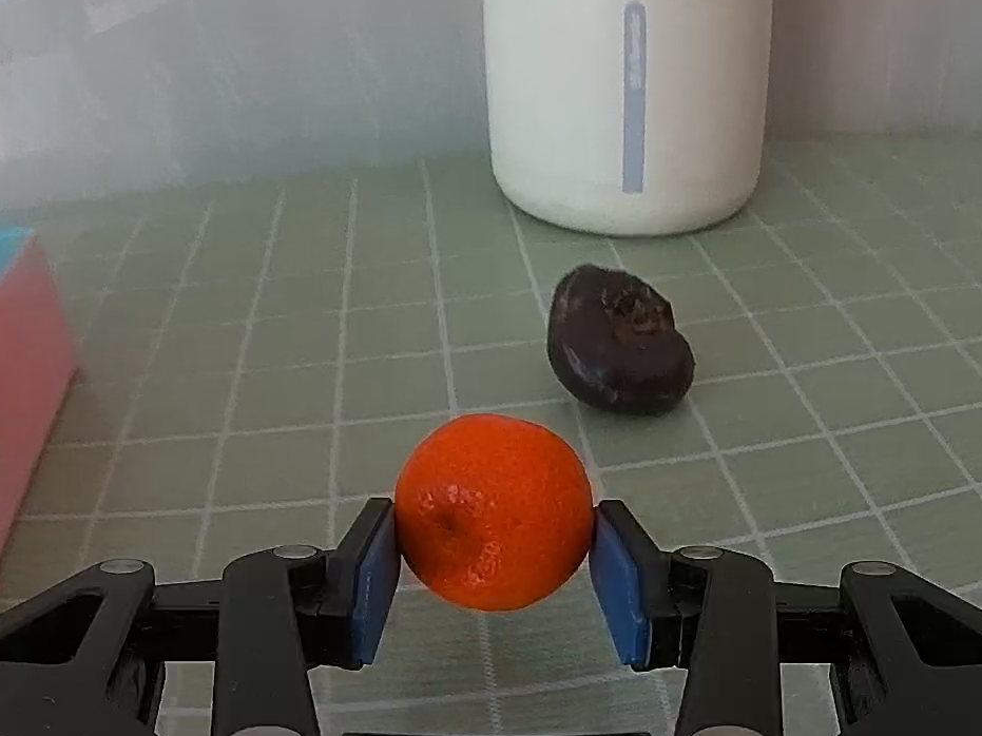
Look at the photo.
Would the orange fruit at (495, 497) turn out narrow enough for fingers spreading to 5.2 centimeters? Answer in JSON. Answer: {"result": true}
Does the dark wrinkled fruit at (617, 349) come in narrower than 10 centimeters? Answer in JSON. Answer: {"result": true}
camera-relative depth of the orange fruit at (495, 497) versus the dark wrinkled fruit at (617, 349): farther or closer? Answer in JSON. Answer: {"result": "closer"}
For moving the orange fruit at (495, 497) to the dark wrinkled fruit at (617, 349), state the direction in the image: up or down. Answer in JSON. Answer: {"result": "up"}
